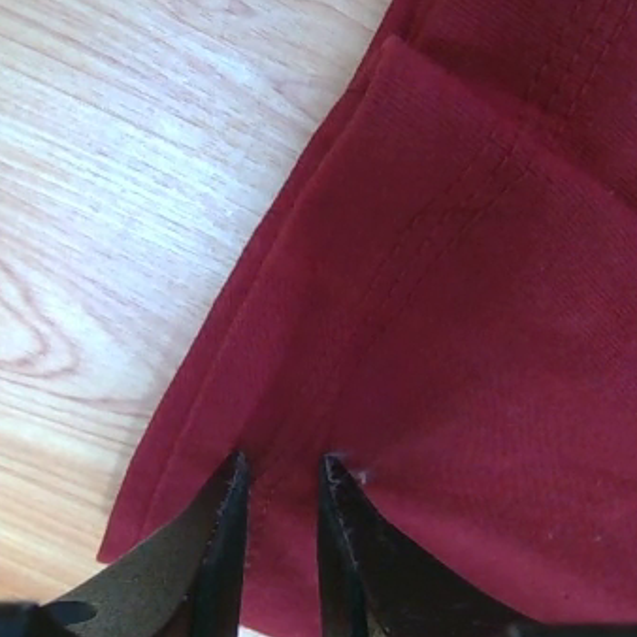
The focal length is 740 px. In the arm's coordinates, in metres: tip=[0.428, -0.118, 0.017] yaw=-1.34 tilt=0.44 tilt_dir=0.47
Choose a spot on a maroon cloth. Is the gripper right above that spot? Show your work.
Maroon cloth: pixel (556, 279)
Where the gripper would land: (281, 474)
Gap right in the image ≈ 0.047 m
Gap up in the image ≈ 0.044 m
Image right, in the arm's axes = (cos(yaw), sin(yaw)) = (cos(-1.34), sin(-1.34)) = (0.229, -0.973)
Image up, in the arm's axes = (-sin(yaw), cos(yaw)) = (0.973, 0.229)
Move = gap right × image right + gap up × image up = 0.047 × (0.229, -0.973) + 0.044 × (0.973, 0.229) = (0.054, -0.036) m
New position = tip + move = (0.428, -0.118) + (0.054, -0.036) = (0.482, -0.154) m
Distance to move = √(0.054² + (-0.036)²) = 0.065 m
Lined up (within 0.02 m)? 0.065 ≥ 0.02, so no
